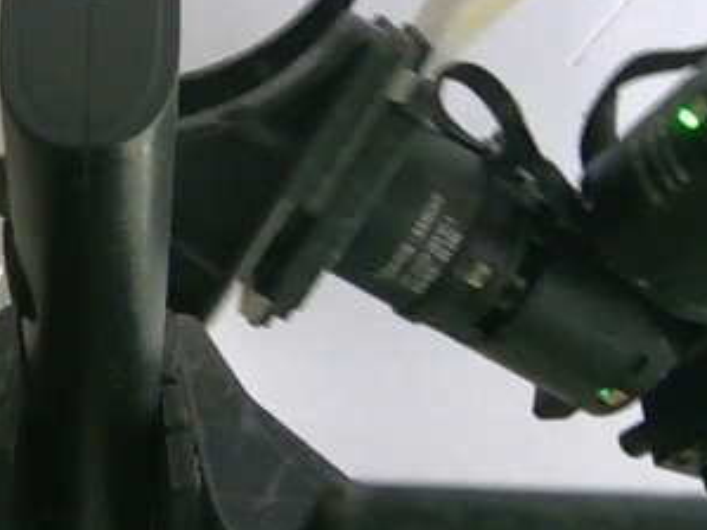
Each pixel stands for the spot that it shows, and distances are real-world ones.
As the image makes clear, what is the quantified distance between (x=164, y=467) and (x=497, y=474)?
822 mm

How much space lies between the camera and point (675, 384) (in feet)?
1.152

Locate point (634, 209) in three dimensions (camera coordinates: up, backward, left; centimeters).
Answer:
(1.6, -30.4, -7.4)

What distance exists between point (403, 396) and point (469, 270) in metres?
0.554

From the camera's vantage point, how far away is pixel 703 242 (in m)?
0.297

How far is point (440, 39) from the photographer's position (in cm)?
30.4

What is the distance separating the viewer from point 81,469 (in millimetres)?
99

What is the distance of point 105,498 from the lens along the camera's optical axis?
10.3cm

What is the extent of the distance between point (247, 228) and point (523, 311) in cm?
9.2

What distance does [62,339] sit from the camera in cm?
8.8

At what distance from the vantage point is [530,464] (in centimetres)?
88.3

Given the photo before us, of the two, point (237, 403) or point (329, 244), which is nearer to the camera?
point (237, 403)

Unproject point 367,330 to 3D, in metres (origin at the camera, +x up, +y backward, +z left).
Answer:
(-0.051, -0.838, -0.007)

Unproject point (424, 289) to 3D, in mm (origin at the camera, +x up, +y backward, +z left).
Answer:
(-7, -321, -19)

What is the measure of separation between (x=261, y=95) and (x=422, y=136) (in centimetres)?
6.0

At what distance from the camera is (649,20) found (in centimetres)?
73.9

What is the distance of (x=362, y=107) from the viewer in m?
0.267

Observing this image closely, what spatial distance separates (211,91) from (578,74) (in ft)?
1.484

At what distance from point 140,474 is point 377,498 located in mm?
71
